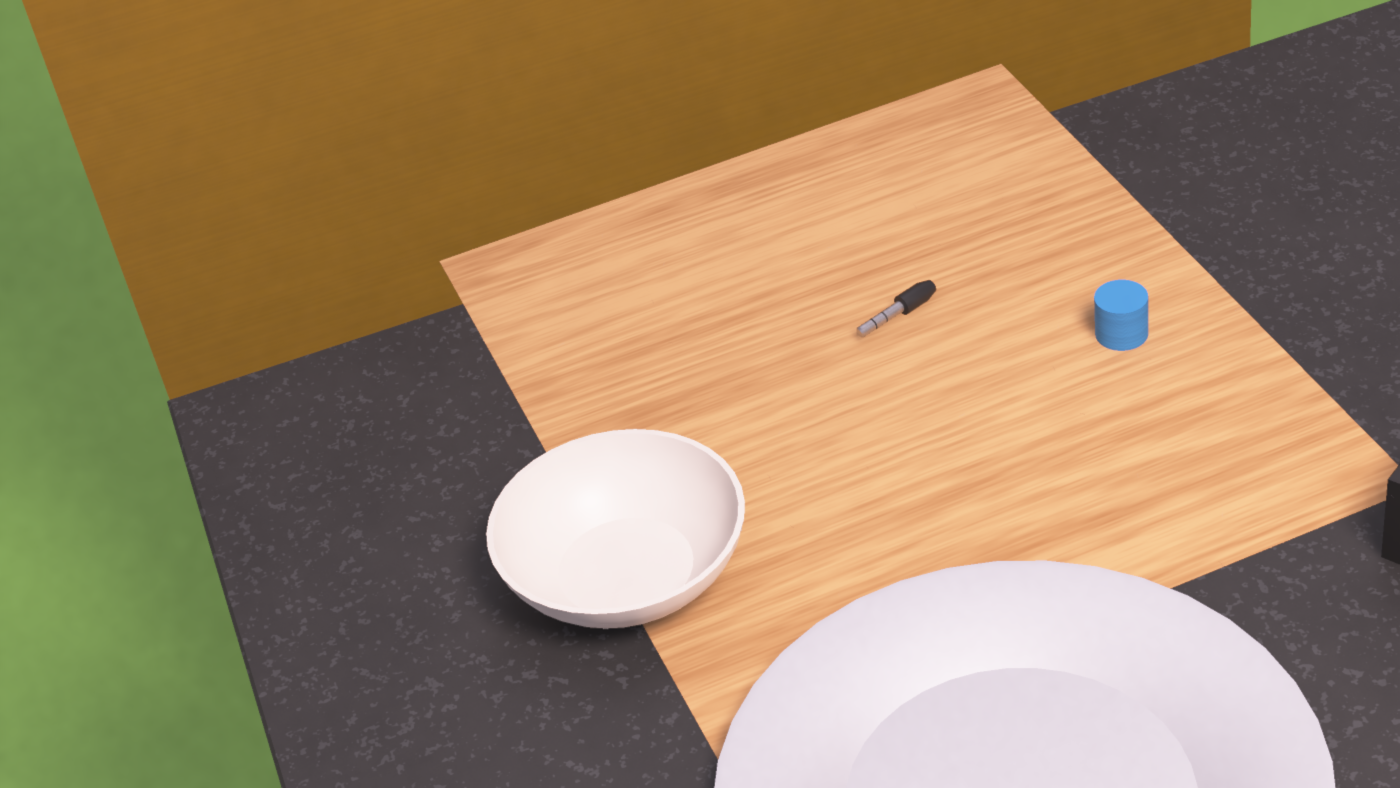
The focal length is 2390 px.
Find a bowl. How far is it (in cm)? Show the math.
Pixel: (617, 527)
Edges: (487, 528), (741, 528)
Span in pixels = 741 - 487 = 254 px
Physical span ≈ 12.0 cm
Distance from the camera = focal length * physical span / span in pixels = 2390 * 12.0 / 254 = 112.9 cm
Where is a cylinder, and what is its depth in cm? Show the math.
Pixel: (1121, 315)
Edges: (1120, 280), (1122, 350)
Span in pixels = sqrt((1122 - 1120)^2 + (350 - 280)^2) = 70 px
Physical span ≈ 3.6 cm
Distance from the camera = focal length * physical span / span in pixels = 2390 * 3.6 / 70 = 122.9 cm
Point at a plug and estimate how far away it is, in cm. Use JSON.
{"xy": [900, 306], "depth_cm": 125.4}
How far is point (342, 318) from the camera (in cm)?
167.7
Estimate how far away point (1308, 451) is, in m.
1.146
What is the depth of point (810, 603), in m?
1.114
